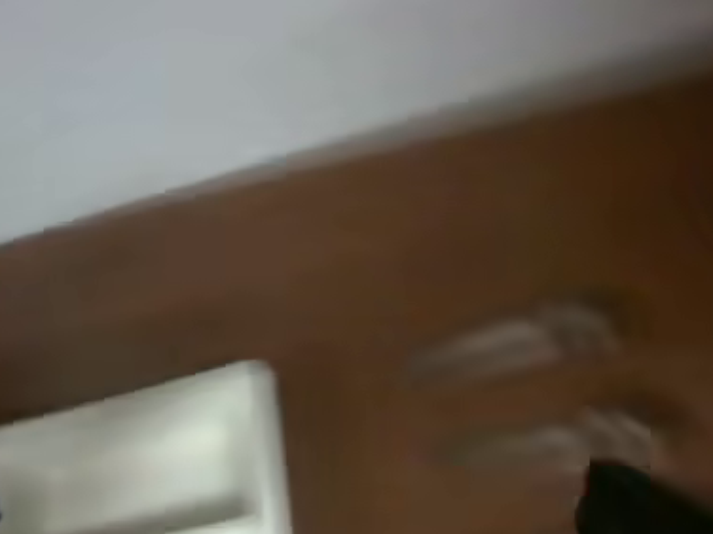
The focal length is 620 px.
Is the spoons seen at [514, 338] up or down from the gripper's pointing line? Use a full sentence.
For pointing at the spoons seen at [514, 338], the required vertical shift in the gripper's own frame is down.
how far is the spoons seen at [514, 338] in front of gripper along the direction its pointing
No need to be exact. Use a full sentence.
Measured along the approach axis, the fingertips are short of the spoons seen at [514, 338] by 14 inches.
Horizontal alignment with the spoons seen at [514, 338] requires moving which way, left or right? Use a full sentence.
Relative to my fingers, the spoons seen at [514, 338] are on my right.
